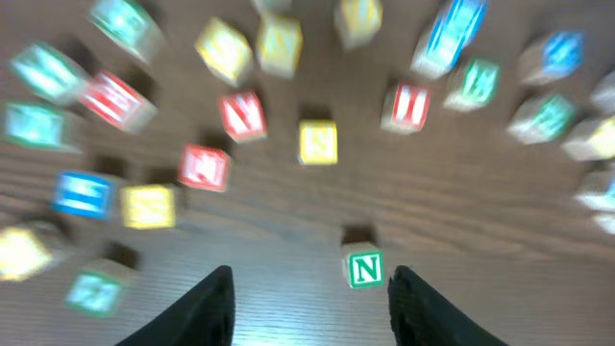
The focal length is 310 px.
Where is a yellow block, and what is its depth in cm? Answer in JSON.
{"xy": [319, 130], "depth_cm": 25.8}
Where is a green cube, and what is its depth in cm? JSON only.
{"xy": [48, 71], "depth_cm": 23.1}
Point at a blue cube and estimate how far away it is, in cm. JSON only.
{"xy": [84, 192], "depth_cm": 23.4}
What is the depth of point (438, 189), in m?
0.304
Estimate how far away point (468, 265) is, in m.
0.308
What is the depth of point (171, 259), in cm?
27.2
